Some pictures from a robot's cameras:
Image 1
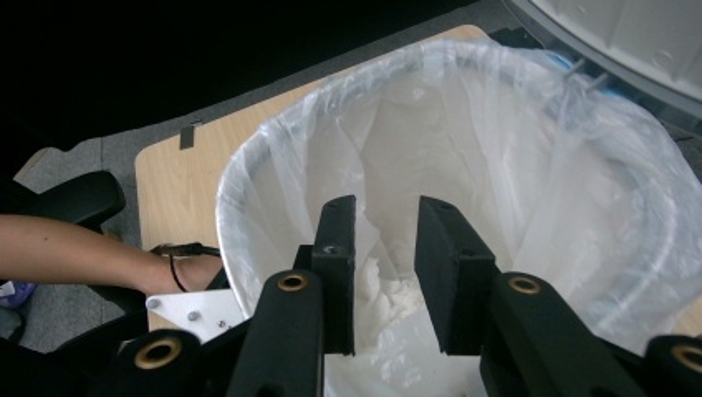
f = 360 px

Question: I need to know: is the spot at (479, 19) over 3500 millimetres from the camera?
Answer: no

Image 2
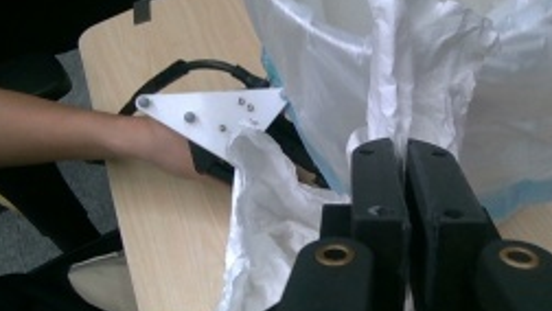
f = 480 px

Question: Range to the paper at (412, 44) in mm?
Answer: 125 millimetres

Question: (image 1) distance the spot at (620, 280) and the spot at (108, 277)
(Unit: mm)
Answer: 417 millimetres

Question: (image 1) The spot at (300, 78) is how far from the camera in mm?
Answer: 1382 millimetres

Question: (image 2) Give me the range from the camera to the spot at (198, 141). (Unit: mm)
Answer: 303 millimetres

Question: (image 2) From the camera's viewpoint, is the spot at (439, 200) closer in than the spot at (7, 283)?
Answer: yes

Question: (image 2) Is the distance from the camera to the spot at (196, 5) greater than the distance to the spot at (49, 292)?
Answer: yes

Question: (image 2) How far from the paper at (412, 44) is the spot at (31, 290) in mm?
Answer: 510 millimetres

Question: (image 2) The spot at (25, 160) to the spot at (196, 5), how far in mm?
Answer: 273 millimetres

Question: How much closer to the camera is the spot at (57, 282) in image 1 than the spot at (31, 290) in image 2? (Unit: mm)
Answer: 142 millimetres

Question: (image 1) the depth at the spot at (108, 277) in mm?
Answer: 361 millimetres

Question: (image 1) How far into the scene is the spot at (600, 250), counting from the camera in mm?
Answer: 203 millimetres

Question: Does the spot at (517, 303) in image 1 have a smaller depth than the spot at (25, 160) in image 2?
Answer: yes

